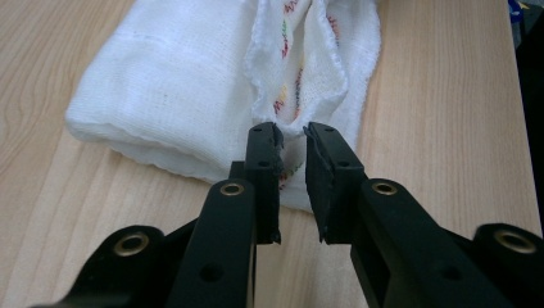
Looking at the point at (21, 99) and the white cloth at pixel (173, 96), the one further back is the point at (21, 99).
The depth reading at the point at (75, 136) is 13 centimetres.
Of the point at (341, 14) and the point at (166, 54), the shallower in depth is the point at (166, 54).
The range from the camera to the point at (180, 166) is 14 centimetres.
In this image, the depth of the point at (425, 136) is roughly 15 centimetres.
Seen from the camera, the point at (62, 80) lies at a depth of 16 centimetres.
